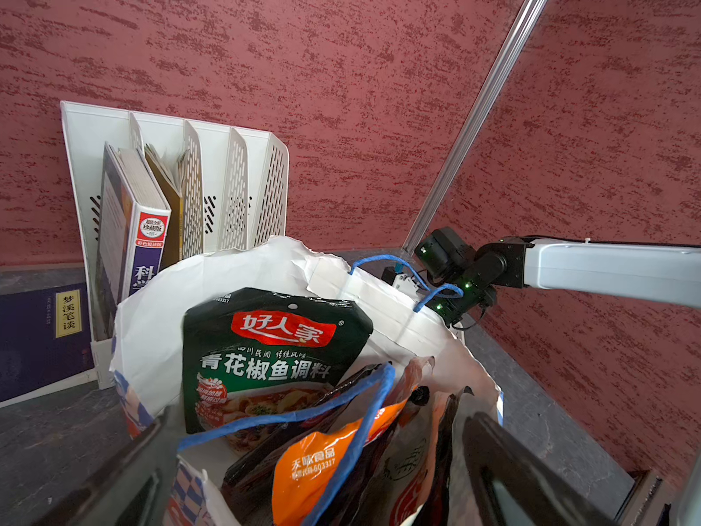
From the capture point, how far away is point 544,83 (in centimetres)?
75.2

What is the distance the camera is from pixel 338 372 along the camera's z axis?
0.358 metres

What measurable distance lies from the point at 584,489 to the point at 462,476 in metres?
0.529

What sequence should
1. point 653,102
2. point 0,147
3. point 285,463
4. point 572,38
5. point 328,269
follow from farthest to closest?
point 572,38, point 653,102, point 0,147, point 328,269, point 285,463

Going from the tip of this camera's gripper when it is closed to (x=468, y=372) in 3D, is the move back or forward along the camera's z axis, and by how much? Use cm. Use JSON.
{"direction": "forward", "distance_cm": 18.4}

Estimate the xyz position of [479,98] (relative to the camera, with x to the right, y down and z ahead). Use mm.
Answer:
(348, -422, 849)

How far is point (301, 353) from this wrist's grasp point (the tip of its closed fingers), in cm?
24.8

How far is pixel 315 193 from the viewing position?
742 millimetres

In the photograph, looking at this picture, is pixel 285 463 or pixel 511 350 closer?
pixel 285 463

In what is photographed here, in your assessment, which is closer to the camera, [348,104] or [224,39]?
[224,39]

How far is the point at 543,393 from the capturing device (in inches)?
28.30

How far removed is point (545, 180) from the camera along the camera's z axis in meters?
0.764

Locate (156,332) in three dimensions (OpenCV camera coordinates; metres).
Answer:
(-0.157, 0.052, 0.224)

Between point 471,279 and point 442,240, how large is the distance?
7.4 cm

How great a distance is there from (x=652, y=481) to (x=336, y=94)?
3.103 ft

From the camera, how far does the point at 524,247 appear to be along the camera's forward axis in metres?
0.418

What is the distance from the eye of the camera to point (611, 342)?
27.13 inches

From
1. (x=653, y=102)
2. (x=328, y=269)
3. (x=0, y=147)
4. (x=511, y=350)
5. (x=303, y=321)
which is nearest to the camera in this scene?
(x=303, y=321)

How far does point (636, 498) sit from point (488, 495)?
0.764 meters

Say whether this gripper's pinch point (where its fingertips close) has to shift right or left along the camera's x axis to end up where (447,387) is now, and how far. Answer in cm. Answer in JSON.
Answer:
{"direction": "right", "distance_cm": 10.0}

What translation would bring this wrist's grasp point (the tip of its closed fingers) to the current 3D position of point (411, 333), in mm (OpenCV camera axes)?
(70, 18, 217)

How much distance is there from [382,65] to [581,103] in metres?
0.445

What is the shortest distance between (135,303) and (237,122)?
449 mm

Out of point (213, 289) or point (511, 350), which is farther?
point (511, 350)

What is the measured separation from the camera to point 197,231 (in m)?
0.501

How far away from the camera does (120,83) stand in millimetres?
413

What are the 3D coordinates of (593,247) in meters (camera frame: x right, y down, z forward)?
(0.286, -0.017, 0.383)
